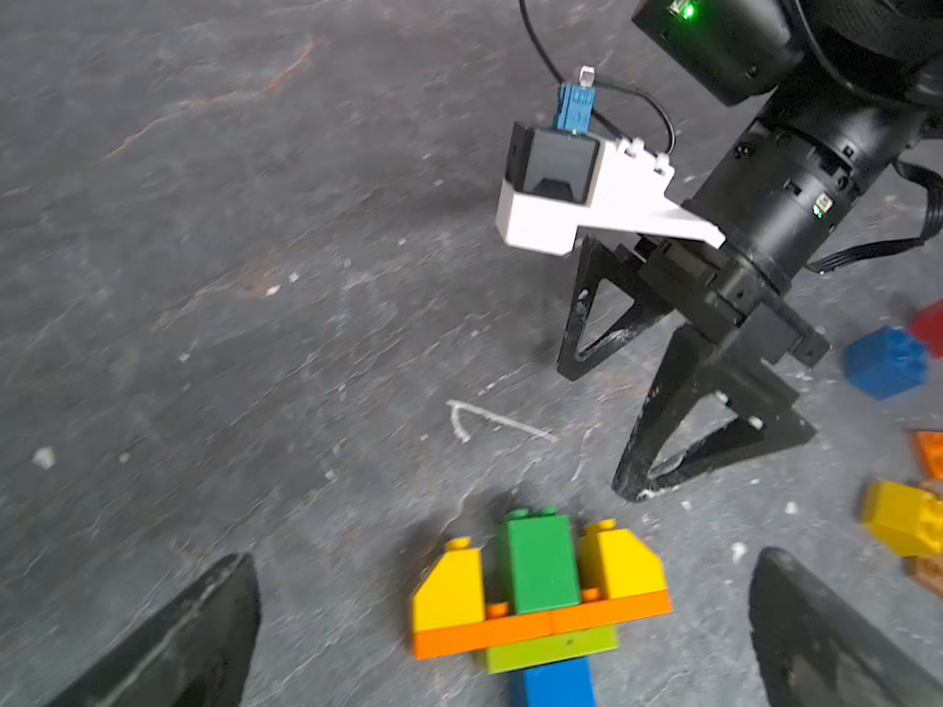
How wide is the green square brick at <537, 544>, for grasping purposes? Use a full sentence.
The span of the green square brick at <537, 544> from edge to edge is 3.7 cm.
